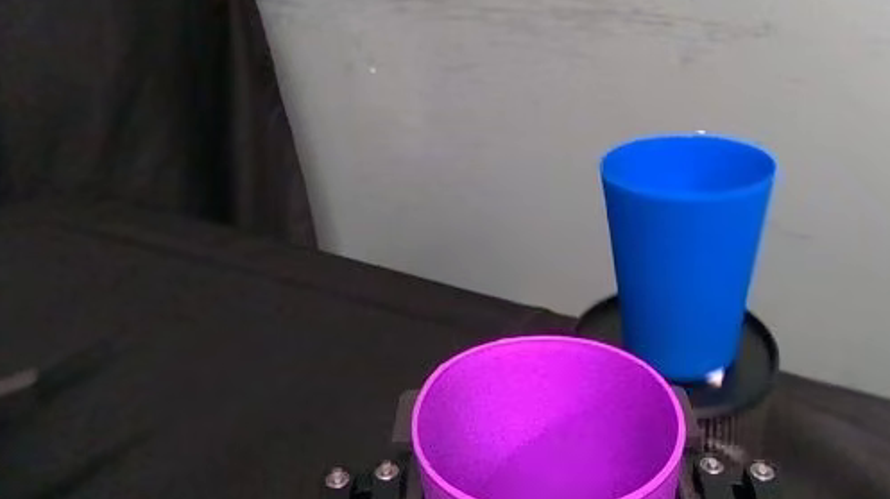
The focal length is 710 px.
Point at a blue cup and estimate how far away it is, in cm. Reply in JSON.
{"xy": [684, 197], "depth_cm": 23.3}
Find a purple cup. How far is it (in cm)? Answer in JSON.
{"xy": [547, 437], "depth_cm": 16.3}
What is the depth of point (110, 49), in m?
0.768
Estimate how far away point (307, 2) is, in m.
0.882
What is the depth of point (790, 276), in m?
0.677
